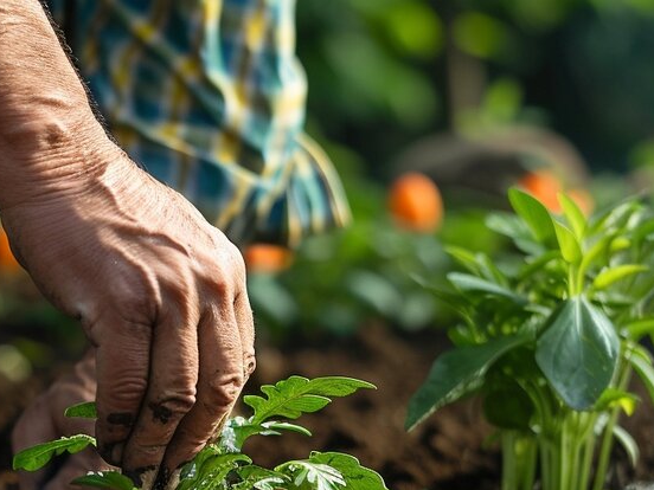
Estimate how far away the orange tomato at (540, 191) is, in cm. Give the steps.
Edges: (520, 178), (561, 210)
Physical size ≈ 4.5 cm
Size in the image = √((561 - 520)² + (210 - 178)²) = 52 px
Focal length ≈ 2100 px
Distance = focal length × physical size / size in the image = 2100 × 4.5 / 52 = 181.7 cm
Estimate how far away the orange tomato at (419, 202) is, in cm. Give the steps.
Edges: (415, 172), (415, 232)
Physical size ≈ 5.3 cm
Size in the image = 232 - 172 = 60 px
Distance = focal length × physical size / size in the image = 2100 × 5.3 / 60 = 185.5 cm
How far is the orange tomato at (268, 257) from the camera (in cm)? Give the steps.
Edges: (244, 257), (292, 257)
Physical size ≈ 3.8 cm
Size in the image = 292 - 244 = 48 px
Distance = focal length × physical size / size in the image = 2100 × 3.8 / 48 = 166.2 cm
